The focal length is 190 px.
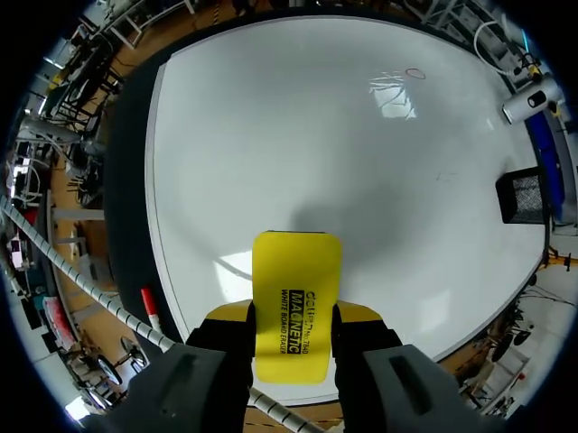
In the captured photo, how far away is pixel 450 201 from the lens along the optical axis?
16.9cm

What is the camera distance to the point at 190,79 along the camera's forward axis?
0.597ft

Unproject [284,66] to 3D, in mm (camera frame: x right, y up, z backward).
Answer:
(-12, 190, -177)

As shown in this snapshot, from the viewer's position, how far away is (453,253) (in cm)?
16.8

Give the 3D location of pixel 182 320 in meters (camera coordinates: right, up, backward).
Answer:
(-0.136, -0.123, -0.181)

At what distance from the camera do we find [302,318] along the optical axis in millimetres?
91

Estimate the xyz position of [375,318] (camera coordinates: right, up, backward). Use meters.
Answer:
(0.039, -0.047, -0.077)

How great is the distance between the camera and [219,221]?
0.178m

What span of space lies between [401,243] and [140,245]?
1.012ft

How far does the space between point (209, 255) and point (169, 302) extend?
9.4 cm

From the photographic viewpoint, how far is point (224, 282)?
0.585 ft

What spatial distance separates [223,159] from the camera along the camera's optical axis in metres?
0.178

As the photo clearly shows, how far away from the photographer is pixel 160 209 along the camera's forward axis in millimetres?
182

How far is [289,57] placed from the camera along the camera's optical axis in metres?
0.176

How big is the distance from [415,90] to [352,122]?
124 millimetres

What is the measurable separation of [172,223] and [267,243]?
0.489ft

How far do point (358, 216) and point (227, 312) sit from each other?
14.0cm

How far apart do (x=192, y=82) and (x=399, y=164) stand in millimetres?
282
